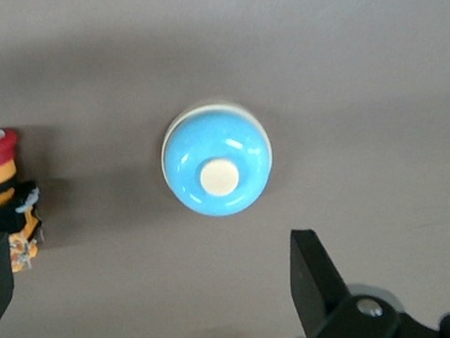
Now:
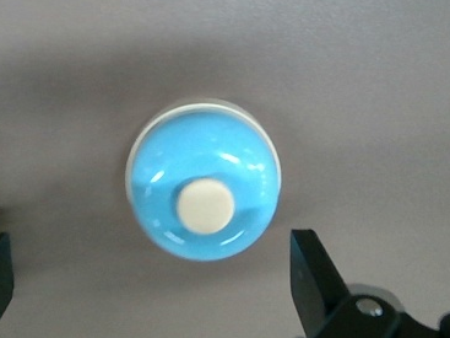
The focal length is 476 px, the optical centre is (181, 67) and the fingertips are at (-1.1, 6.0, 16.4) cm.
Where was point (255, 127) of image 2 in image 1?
[254, 123]
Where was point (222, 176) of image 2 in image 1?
[231, 157]
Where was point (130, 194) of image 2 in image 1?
[165, 170]
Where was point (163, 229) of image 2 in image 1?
[189, 193]
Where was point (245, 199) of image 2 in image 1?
[247, 172]
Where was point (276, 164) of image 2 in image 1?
[268, 149]
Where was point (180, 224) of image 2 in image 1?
[202, 189]
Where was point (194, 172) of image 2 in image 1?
[211, 154]
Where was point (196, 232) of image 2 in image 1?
[213, 195]
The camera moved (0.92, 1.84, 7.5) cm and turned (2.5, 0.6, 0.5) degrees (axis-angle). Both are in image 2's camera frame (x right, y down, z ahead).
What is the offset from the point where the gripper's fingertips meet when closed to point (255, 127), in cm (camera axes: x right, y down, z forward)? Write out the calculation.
In image 1: (254, 123)
Lens distortion: small, but there's too little parallax to triangulate reliably
Estimated depth ≈ 19.1 cm
Right of the camera = (x − centre x) × depth ÷ focal length = (255 − 181) × 19.1 ÷ 476 = 3.0 cm
Down from the camera = (y − centre y) × depth ÷ focal length = (127 − 67) × 19.1 ÷ 476 = 2.4 cm
Offset = (right, down, depth) − fingertips = (3.0, 2.4, 19.1) − (-1.1, 6.0, 16.4) = (4.1, -3.6, 2.7) cm
Between the fingers? no
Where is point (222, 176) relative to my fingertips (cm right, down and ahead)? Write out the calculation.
In image 1: (231, 157)
Lens distortion: small
Without the rotation = (231, 157) rotated by (-2.5, -0.6, -0.5) degrees = (227, 178)
Disparity in x = 227 − 222 = 5 px, too small to triangulate
Estimated depth ≈ 17.0 cm
Right of the camera = (x − centre x) × depth ÷ focal length = (222 − 181) × 17.0 ÷ 476 = 1.5 cm
Down from the camera = (y − centre y) × depth ÷ focal length = (176 − 67) × 17.0 ÷ 476 = 3.9 cm
Offset = (right, down, depth) − fingertips = (1.5, 3.9, 17.0) − (-1.1, 6.0, 16.4) = (2.6, -2.1, 0.6) cm
Between the fingers? no
